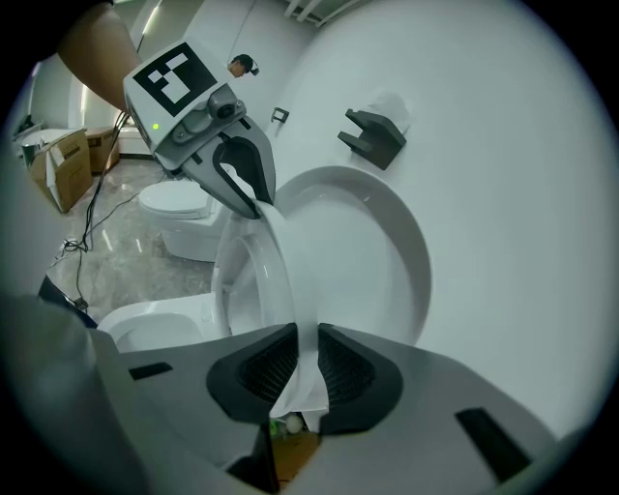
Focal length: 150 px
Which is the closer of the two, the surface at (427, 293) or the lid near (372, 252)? the surface at (427, 293)
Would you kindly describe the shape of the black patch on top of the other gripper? It is a square with a blocky white pattern inside it.
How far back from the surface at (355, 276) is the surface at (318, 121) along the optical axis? 15.8 inches
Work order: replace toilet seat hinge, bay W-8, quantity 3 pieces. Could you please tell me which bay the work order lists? Bay W-8
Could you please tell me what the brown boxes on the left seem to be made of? Cardboard
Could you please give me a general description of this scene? A wide-angle camera looks down over a gripper's jaws in a bright room with white walls and white toilets. A second gripper, with a black and white marker on top, reaches in from the upper left. Brown boxes and dark cables are on the shiny grey floor to the left.
